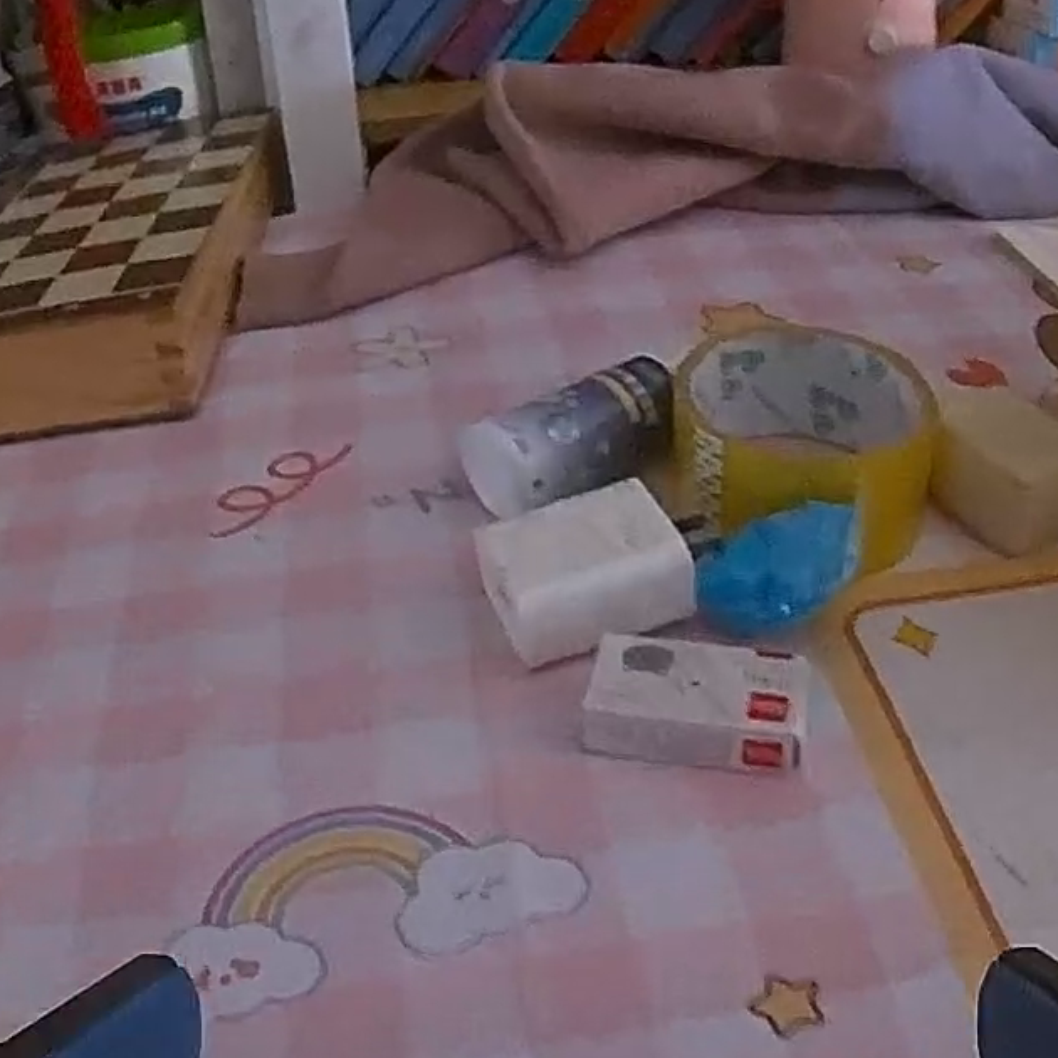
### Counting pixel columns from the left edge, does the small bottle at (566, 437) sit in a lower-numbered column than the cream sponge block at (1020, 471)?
yes

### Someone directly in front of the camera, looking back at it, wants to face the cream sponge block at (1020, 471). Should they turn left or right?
left

